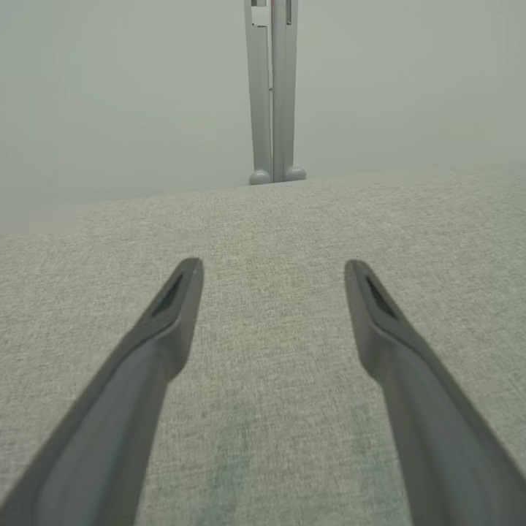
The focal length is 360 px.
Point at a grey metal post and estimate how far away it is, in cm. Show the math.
Location: (272, 96)
Edges: (249, 92), (294, 91)
Size in pixels = √((294 - 249)² + (92 - 91)²) = 45 px
Real size ≈ 7.4 cm
Distance from the camera = focal length · real size / size in pixels = 360 · 7.4 / 45 = 59.2 cm
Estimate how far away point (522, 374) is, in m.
0.149
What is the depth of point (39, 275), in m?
0.218
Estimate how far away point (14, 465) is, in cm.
12.8
